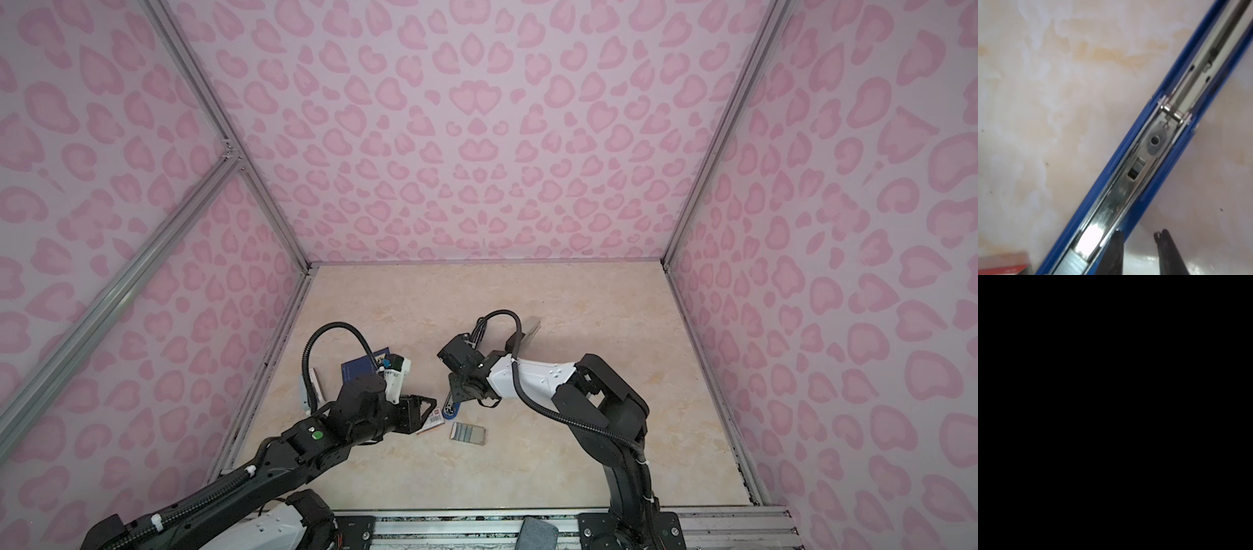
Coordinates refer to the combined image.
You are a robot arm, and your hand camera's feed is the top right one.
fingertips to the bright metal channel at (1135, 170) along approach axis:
18 mm
